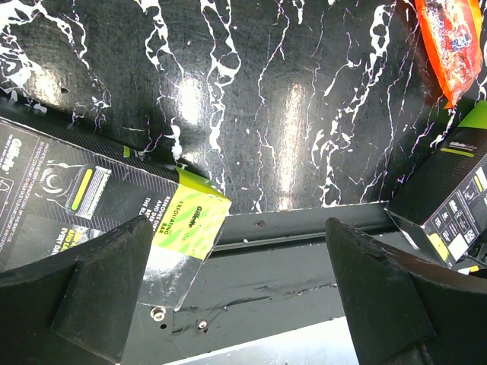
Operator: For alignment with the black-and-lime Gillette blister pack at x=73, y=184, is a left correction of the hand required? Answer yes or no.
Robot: yes
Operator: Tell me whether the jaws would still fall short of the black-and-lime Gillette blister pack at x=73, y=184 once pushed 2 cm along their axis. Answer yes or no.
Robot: yes
